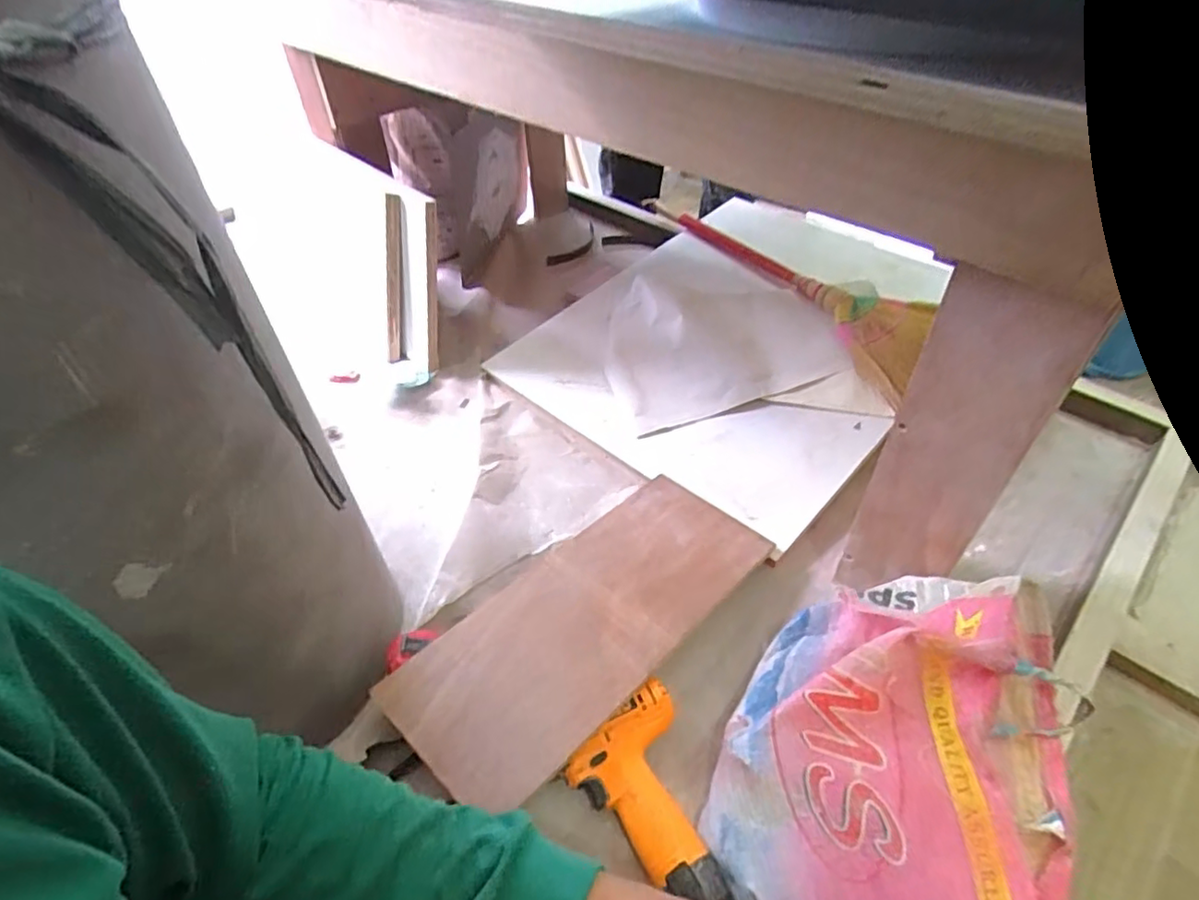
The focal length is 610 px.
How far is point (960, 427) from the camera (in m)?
0.55
